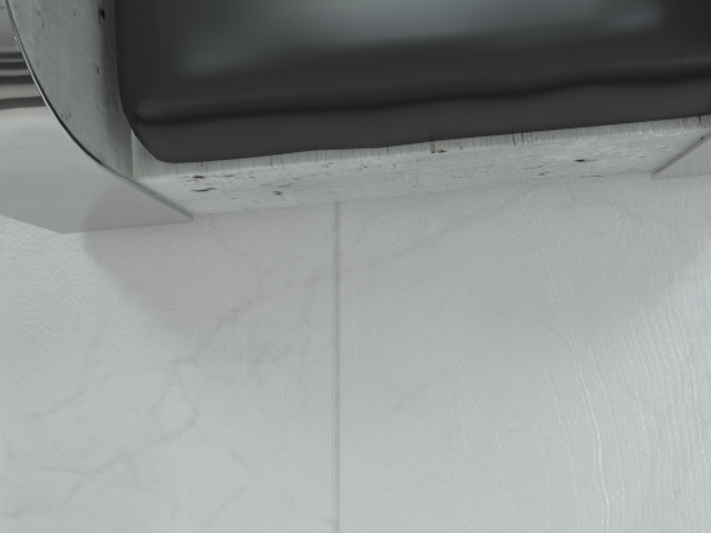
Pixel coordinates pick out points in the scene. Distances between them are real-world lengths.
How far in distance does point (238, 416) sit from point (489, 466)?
0.29 meters

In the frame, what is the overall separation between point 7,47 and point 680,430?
0.88 meters

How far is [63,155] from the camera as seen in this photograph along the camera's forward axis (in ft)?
2.89

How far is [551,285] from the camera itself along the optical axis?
1323 millimetres

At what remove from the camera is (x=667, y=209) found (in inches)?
52.0

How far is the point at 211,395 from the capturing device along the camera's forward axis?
1.34 m

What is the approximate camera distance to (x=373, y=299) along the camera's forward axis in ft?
4.37

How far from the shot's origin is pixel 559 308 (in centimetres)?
132

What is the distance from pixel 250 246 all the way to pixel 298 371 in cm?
15

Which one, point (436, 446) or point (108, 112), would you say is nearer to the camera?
point (108, 112)

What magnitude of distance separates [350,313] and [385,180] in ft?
0.73

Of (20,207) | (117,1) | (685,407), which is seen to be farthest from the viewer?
(685,407)

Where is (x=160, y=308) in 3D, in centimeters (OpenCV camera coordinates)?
(-22, 5, 134)

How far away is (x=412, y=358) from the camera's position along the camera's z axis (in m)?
1.33

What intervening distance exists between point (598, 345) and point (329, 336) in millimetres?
311

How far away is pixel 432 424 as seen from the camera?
1321 mm

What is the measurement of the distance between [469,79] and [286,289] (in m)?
0.50

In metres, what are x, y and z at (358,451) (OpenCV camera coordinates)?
(0.00, 0.21, 1.32)

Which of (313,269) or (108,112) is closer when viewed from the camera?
(108,112)

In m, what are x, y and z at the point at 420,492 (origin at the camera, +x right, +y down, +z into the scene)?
(0.07, 0.26, 1.32)

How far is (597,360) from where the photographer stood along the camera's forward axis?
1315 millimetres

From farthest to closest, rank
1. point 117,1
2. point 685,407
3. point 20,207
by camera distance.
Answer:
point 685,407 > point 20,207 > point 117,1

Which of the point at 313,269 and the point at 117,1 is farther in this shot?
the point at 313,269
